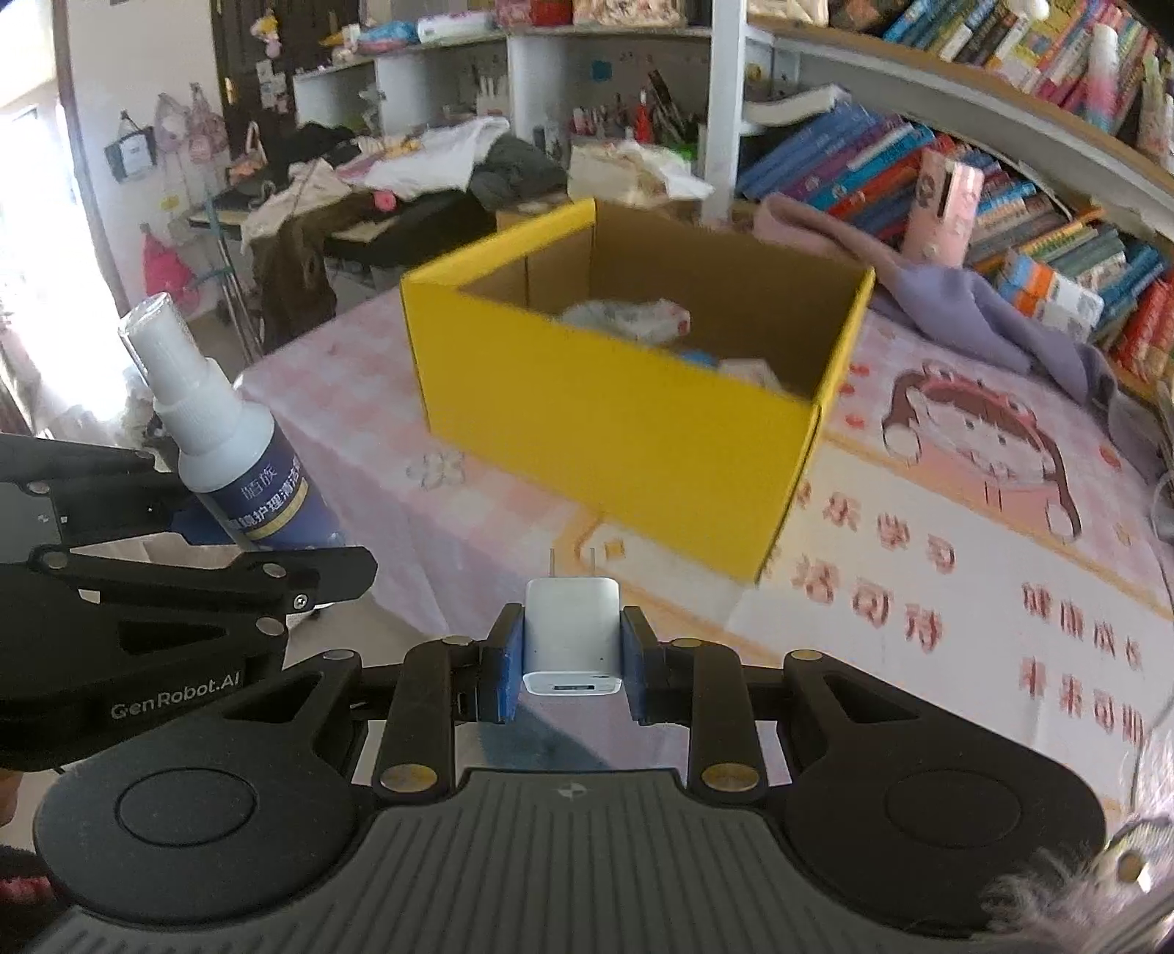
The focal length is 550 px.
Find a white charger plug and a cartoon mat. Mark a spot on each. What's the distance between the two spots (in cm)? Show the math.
White charger plug: pixel (571, 635), depth ≈ 13.1 cm
Cartoon mat: pixel (968, 512), depth ≈ 31.6 cm
Difference in the image plane ≈ 28.6 cm
Depth difference = 31.6 - 13.1 = 18.5 cm
Total distance = √(difference in the image plane² + depth difference²) = √(28.6² + 18.5²) = 34.1 cm
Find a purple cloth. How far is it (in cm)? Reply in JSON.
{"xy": [955, 302], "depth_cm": 45.9}
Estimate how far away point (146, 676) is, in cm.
7.1
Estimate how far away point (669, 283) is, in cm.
42.1
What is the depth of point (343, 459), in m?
0.357
